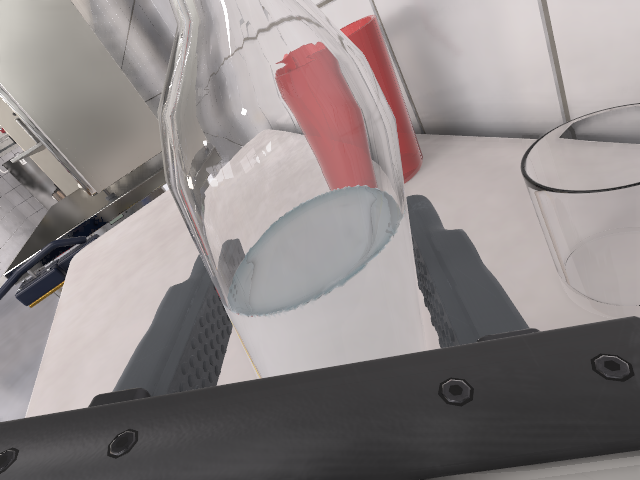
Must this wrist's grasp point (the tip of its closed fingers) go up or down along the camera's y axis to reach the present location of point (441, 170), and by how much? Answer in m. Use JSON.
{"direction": "up", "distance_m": 0.078}

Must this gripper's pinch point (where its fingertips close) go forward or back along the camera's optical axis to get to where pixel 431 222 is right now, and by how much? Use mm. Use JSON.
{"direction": "back", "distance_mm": 29}

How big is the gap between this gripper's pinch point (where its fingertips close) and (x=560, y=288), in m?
0.191

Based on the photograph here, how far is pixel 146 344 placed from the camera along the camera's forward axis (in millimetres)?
103

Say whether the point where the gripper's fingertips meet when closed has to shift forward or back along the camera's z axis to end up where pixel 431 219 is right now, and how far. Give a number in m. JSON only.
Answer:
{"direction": "back", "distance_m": 0.027}

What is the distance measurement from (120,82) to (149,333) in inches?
57.21

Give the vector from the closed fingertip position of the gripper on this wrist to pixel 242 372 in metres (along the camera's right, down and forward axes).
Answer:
(-0.066, 0.114, 0.195)

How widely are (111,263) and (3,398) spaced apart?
284.6 cm

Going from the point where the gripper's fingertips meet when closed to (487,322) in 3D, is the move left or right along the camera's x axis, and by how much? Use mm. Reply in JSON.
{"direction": "right", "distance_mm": 35}

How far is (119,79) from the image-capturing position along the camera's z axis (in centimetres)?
131.2

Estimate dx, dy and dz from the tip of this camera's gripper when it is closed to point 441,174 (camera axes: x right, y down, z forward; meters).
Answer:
(0.135, -0.072, 0.296)

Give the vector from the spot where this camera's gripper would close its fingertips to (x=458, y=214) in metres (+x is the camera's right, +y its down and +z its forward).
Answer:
(0.129, -0.023, 0.222)

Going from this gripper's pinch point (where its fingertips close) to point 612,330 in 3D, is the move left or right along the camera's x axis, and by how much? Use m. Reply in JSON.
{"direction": "right", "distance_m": 0.044}

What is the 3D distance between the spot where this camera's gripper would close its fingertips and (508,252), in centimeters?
21.1

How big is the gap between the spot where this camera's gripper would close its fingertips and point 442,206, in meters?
0.276

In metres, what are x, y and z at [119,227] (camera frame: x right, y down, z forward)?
(-0.513, -0.032, 1.035)

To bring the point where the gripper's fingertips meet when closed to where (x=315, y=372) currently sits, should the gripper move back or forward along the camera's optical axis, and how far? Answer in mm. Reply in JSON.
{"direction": "back", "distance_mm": 87}

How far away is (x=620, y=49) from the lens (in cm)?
31.6

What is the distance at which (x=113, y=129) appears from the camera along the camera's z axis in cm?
134.0

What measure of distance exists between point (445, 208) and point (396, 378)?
0.354 meters
